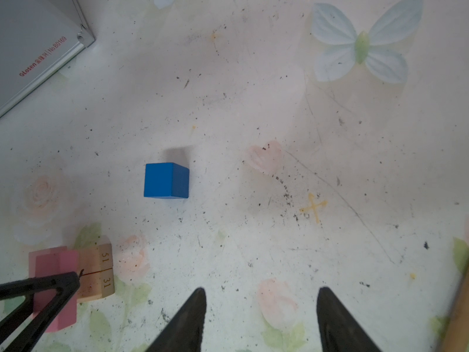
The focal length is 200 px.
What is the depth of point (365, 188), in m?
0.18
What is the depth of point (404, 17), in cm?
19.1
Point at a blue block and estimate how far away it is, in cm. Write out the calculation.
Pixel: (166, 176)
Edge pixels: (166, 198), (167, 163)
Size in the image = sqrt((167 - 166)^2 + (198 - 163)^2) = 35 px
Real size ≈ 3.1 cm
Depth = focal length * real size / size in the image = 200 * 3.1 / 35 = 17.7 cm
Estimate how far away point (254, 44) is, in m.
0.22
